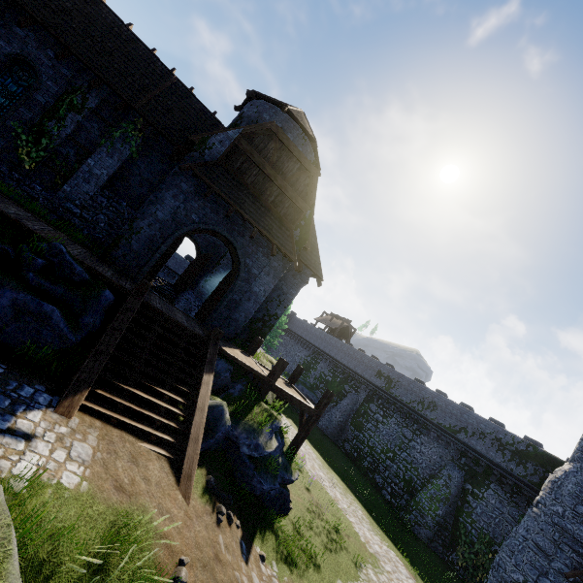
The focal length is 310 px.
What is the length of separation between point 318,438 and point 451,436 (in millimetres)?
11887

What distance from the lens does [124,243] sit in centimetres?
1195

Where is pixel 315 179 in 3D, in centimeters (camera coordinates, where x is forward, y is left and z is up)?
(1485, -117, 539)

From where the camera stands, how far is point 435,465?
26.3 m

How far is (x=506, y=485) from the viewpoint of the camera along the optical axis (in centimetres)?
2200

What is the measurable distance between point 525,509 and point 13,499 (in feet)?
92.1

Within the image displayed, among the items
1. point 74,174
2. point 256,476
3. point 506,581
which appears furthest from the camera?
point 506,581

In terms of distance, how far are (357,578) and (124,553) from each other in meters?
11.2

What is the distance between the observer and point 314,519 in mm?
14079

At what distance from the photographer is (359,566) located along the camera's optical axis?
12866mm

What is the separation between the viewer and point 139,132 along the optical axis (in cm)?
1368

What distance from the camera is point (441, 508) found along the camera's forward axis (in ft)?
76.2

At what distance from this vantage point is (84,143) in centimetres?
1339

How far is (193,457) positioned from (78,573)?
11.4ft

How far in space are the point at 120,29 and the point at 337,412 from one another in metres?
36.0

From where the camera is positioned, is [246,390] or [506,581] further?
[506,581]

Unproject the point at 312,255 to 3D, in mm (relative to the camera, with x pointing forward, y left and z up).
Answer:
(18860, -1308, 2211)

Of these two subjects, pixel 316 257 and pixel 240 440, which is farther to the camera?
pixel 316 257

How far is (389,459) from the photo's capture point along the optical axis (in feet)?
96.4

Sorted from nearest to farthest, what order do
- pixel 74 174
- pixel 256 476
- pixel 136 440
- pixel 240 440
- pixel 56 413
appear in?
pixel 56 413, pixel 136 440, pixel 240 440, pixel 256 476, pixel 74 174

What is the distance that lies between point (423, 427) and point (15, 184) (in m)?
33.0

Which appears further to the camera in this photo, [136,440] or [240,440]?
[240,440]

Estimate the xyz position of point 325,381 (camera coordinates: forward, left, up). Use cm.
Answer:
(4192, -460, -1210)
